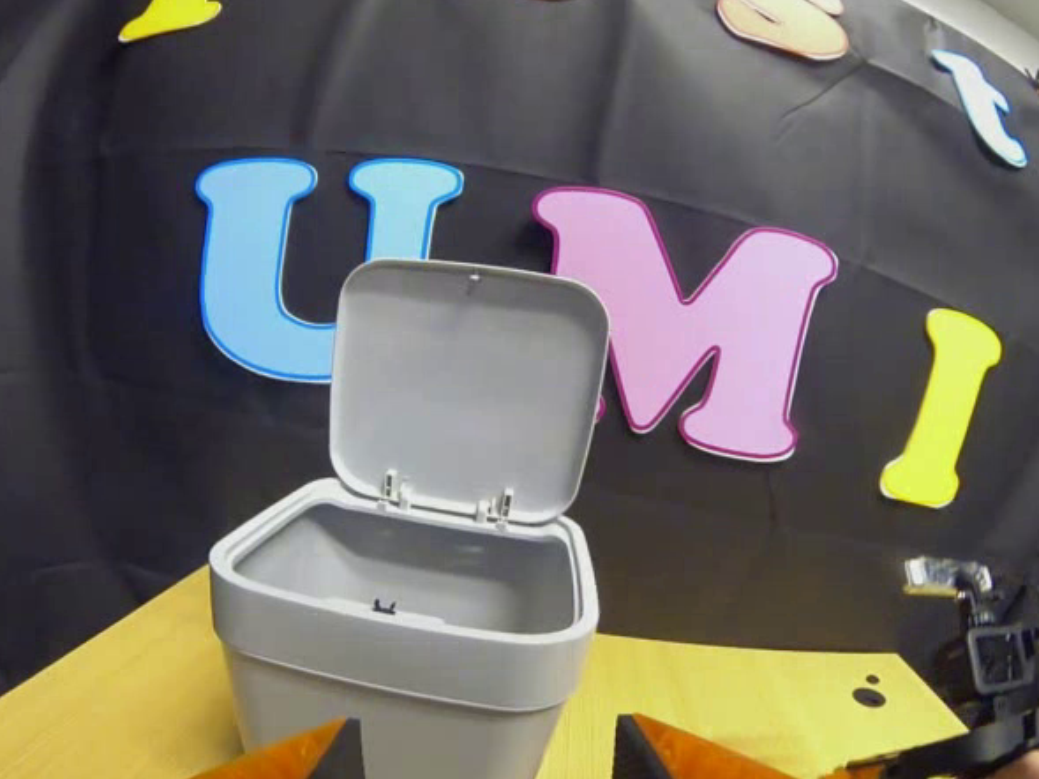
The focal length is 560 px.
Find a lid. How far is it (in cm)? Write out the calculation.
Position in the image: (466, 355)
Endpoints: (331, 369), (597, 406)
Apparent size = sqrt((597 - 331)**2 + (406 - 369)**2) = 269 px
Physical size ~ 20.0 cm
Distance = focal length * physical size / apparent size = 560 * 20.0 / 269 = 41.6 cm
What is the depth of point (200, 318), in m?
0.646
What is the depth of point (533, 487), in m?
0.427
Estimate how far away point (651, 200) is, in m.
0.550
